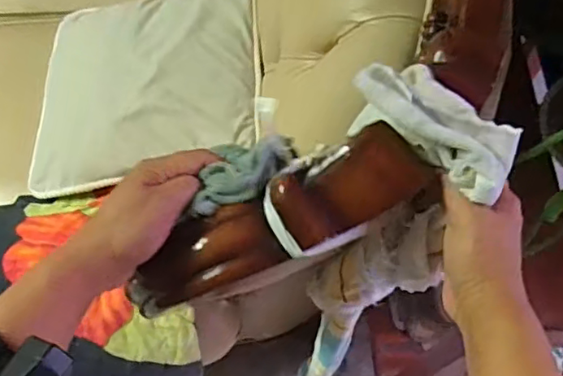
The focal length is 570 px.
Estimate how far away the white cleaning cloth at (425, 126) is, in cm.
40.2
